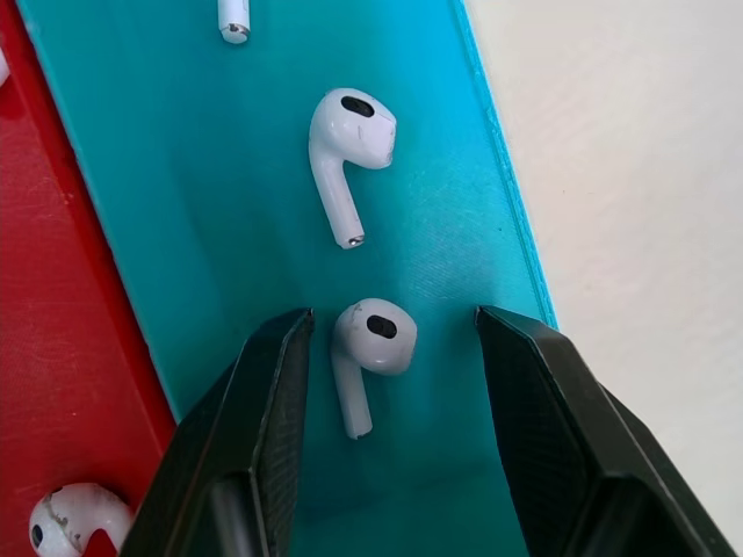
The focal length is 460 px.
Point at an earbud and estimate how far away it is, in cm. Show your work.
Pixel: (352, 128)
Opposite edges: (335, 238), (359, 91)
Apparent size = sqrt((359 - 335)**2 + (238 - 91)**2) = 149 px
True size ~ 3.0 cm
Distance from the camera = focal length * true size / apparent size = 460 * 3.0 / 149 = 9.3 cm
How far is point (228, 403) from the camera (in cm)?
6.5
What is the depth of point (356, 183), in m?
0.101
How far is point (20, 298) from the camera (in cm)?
10.3
